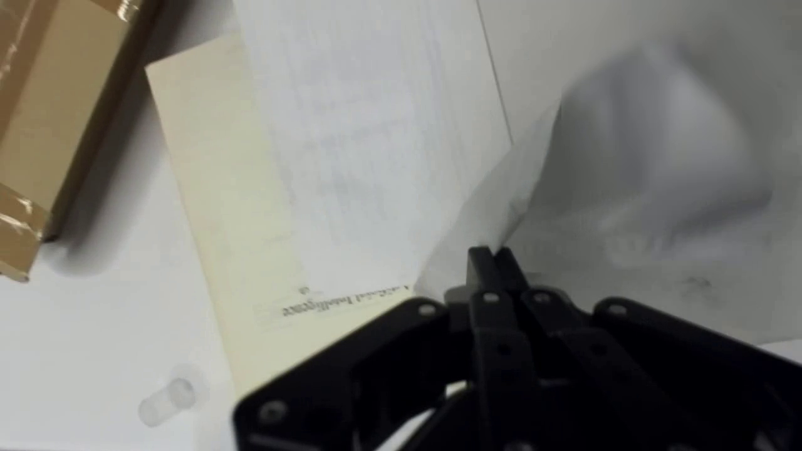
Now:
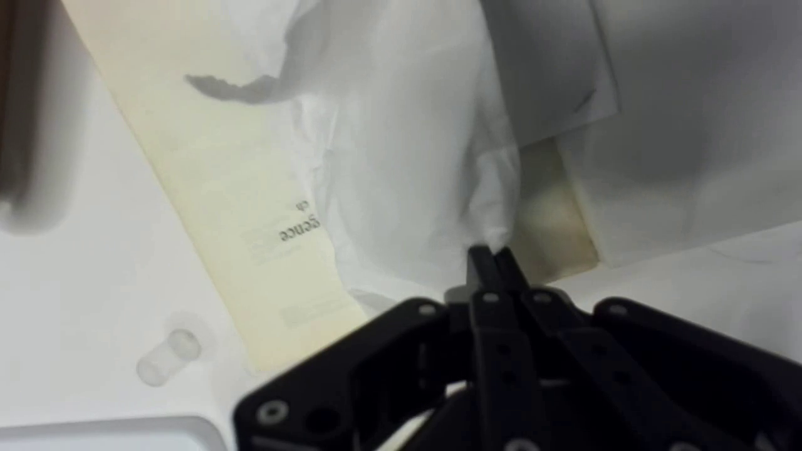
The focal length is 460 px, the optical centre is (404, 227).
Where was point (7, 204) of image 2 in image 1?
[64, 249]
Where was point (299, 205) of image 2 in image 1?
[302, 290]
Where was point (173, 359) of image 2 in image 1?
[169, 405]
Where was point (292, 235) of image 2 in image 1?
[292, 312]
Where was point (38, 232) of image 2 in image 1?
[83, 276]
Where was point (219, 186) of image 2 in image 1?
[244, 265]
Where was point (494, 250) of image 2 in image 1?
on the gripper
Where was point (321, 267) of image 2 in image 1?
[311, 341]
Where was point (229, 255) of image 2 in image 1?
[239, 320]
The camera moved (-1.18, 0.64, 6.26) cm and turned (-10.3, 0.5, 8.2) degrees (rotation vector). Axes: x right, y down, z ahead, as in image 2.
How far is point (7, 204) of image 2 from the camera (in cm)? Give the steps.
In image 1: (64, 249)
Lens distortion: small
Without the rotation = (64, 249) rotated by (10.3, -0.5, -8.2) degrees = (59, 215)
Disparity in x = 59 - 7 = 52 px
Pixels from centre = 59 - 404 = -345 px
Depth = (focal length · move right - pixels from centre · move ahead) / disparity = (460 · (-1.18) - (-345) · 6.26) / 52 = (-542.8 - (-2159.7)) / 52 = 1616.9 / 52 = 31.1 cm
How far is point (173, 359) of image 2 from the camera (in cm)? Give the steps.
In image 1: (169, 405)
Lens distortion: small
Without the rotation = (169, 405) rotated by (10.3, -0.5, -8.2) degrees = (198, 346)
Disparity in x = 198 - 173 = 25 px
Pixels from centre = 198 - 404 = -206 px
Depth = (focal length · move right - pixels from centre · move ahead) / disparity = (460 · (-1.18) - (-206) · 6.26) / 25 = (-542.8 - (-1289.56)) / 25 = 746.76 / 25 = 29.9 cm
